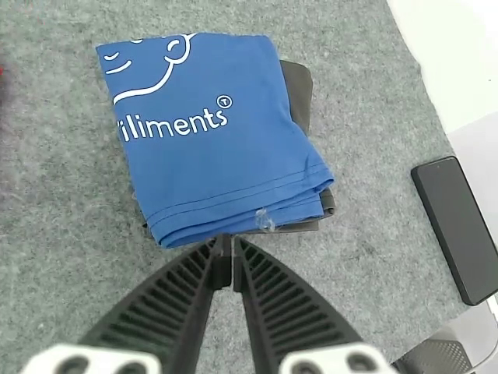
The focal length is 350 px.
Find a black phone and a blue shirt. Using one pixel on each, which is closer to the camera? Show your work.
Black phone: at (455, 217), depth ≈ 40.9 cm
Blue shirt: at (215, 147), depth ≈ 27.0 cm
Depths: 27.0 < 40.9
Closer to the camera: blue shirt
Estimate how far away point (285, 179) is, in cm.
27.8
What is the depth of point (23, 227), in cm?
23.3
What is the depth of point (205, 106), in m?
0.283
